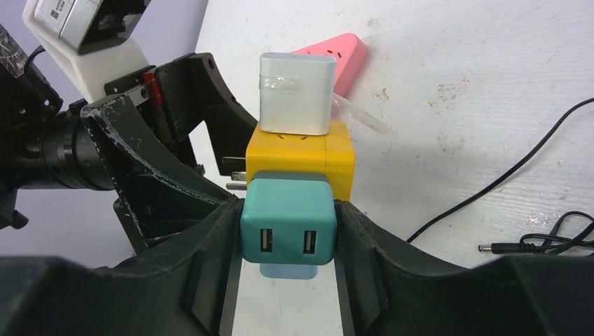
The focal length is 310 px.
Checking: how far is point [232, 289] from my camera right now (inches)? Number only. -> 4.6
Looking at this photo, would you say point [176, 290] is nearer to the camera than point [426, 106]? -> Yes.
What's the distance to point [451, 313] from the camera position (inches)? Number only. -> 1.7
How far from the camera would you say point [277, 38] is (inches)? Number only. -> 19.0
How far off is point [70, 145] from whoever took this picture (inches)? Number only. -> 7.3
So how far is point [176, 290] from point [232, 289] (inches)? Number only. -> 2.3
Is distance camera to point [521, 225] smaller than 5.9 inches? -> No.
